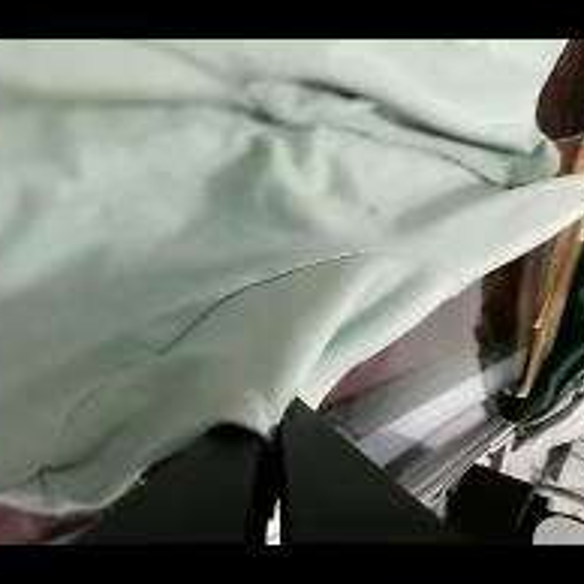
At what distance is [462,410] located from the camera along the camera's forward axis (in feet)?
2.560

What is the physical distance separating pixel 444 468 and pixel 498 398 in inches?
7.11

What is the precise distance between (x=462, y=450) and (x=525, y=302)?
0.691 feet

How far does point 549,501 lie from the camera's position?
0.762m

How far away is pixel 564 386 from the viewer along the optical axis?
38.09 inches

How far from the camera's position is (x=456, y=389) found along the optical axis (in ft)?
2.459

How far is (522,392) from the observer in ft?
3.184

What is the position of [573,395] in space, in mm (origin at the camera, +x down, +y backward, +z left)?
(139, -976, -376)

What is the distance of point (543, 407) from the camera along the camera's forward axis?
97.4 centimetres

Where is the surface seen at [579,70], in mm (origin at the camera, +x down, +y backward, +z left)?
(-255, -848, -331)

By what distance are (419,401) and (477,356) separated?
148 millimetres

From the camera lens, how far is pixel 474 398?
804 millimetres

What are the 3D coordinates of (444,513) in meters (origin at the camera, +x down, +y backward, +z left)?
(0.229, -0.749, -0.157)

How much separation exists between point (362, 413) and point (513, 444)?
457 mm

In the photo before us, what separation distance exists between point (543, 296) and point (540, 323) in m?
0.036

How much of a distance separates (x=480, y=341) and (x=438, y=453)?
0.437 feet

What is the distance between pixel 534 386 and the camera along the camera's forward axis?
973mm

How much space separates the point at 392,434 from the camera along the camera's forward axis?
63.5cm
